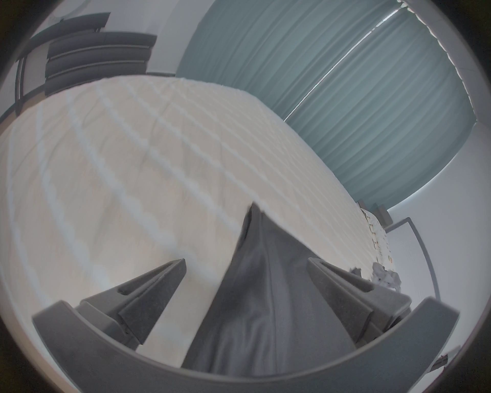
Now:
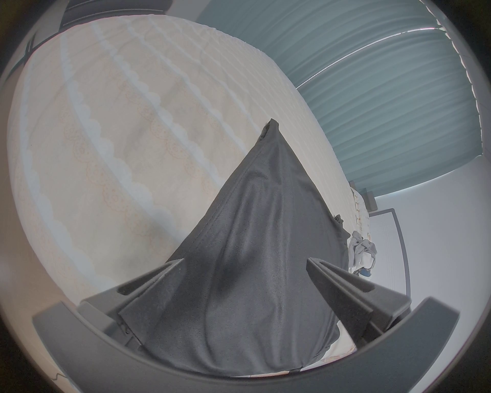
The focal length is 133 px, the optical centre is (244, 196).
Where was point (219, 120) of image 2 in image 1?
[170, 249]
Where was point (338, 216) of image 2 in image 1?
[355, 270]
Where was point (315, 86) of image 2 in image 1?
[303, 114]
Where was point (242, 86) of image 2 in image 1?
[210, 157]
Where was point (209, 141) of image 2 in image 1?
hidden
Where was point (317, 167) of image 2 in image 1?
[323, 223]
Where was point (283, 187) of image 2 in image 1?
[276, 306]
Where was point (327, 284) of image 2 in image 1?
on the gripper
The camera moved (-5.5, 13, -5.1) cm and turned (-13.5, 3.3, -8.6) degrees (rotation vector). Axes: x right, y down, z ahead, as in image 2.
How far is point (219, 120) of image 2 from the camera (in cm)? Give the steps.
In image 1: (170, 249)
Lens distortion: too large to triangulate
Depth by eye ≈ 18.4 cm
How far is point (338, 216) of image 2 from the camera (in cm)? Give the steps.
In image 1: (355, 270)
Lens distortion: too large to triangulate
Depth by eye ≈ 44.5 cm
